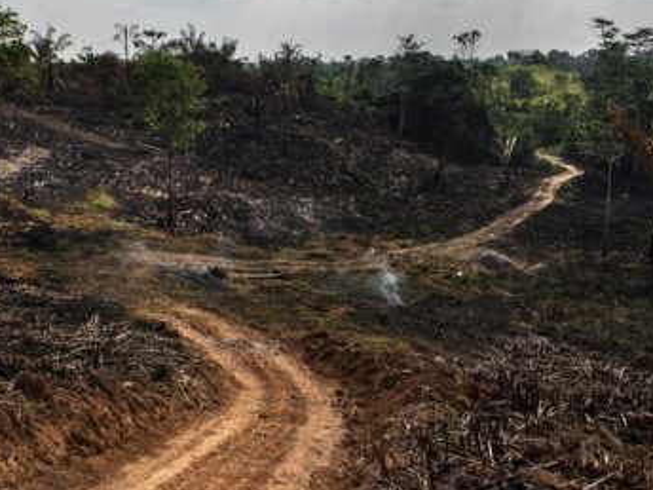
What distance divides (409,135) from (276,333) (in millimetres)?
52337

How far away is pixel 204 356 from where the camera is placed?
66.5 feet

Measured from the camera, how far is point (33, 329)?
17592 mm

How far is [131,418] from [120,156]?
39.6 meters

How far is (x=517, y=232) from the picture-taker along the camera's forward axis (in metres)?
51.3

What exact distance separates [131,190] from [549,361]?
28167mm

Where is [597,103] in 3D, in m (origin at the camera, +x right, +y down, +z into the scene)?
(16.87, -8.81, 55.54)

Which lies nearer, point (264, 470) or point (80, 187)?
point (264, 470)

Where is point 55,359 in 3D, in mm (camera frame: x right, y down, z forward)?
(-4922, 2084, 15074)

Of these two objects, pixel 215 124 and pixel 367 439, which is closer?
pixel 367 439

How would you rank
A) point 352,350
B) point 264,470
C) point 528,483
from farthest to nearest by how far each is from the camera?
point 352,350 → point 264,470 → point 528,483

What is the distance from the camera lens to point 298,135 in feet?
210

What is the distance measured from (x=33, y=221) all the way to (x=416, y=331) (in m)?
18.4

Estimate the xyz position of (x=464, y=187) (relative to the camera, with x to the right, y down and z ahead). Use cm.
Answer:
(995, -417, 6332)

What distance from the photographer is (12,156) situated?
46.4 m

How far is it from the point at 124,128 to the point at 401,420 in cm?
4947

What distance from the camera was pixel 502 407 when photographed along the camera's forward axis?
1547 cm

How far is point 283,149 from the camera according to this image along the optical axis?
61125 mm

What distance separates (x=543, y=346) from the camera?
27089 millimetres

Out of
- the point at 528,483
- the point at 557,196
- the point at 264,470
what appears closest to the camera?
the point at 528,483

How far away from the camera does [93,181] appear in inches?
1788

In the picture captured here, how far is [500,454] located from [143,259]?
78.2 ft

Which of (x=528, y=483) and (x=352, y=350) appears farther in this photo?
(x=352, y=350)
